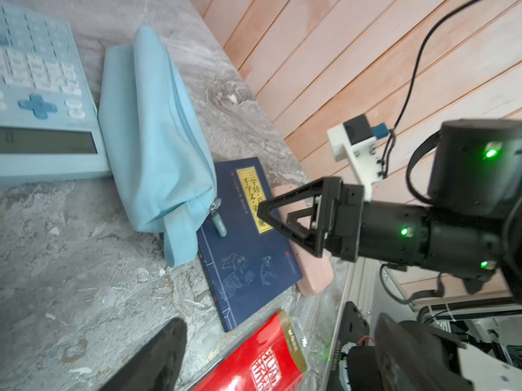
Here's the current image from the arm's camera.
For the calculator near (29, 101), give the up-or-down offset from the gripper's boresight in the wrist image. Answer in millimetres.
Answer:
76 up
For the red packet near (263, 362), give the up-or-down offset from the gripper's boresight in the wrist image. Answer in millimetres.
Answer:
174 down
Q: lateral offset of the calculator near (29, 101) from the end effector's fingertips. Answer in millimetres.
Answer:
201 left
How far is it, along the gripper's heading, from the fingertips to the calculator near (29, 101) in millimetres? Leave out the unit.
Answer:
134
left shift needed to align gripper with the red packet near (263, 362)? Write 1 for yes and 0 for no.
Answer:
1
Given the gripper's current pointing direction, how far ahead of the fingertips is the red packet near (263, 362) in millimetres? Leave out the unit.
Answer:
82
